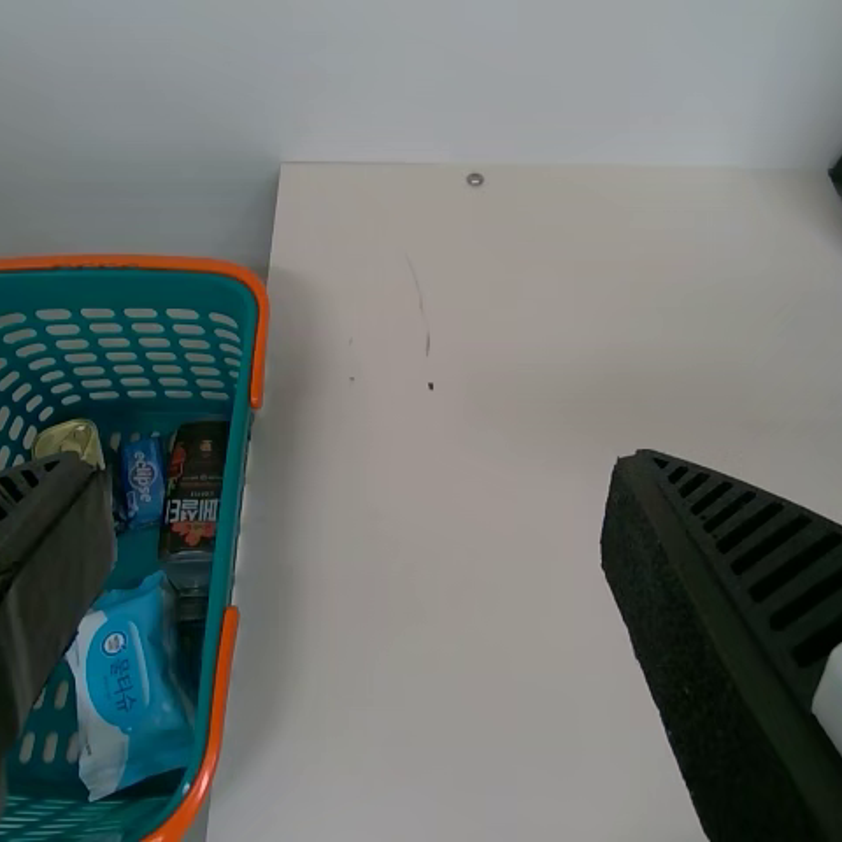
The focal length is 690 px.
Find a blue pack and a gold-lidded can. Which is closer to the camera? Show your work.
Blue pack: at (134, 727), depth ≈ 47.4 cm
Gold-lidded can: at (72, 437), depth ≈ 58.4 cm
Comparison: 47.4 < 58.4
Answer: blue pack
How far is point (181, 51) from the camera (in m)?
0.506
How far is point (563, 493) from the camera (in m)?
0.468
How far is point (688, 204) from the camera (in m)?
0.586
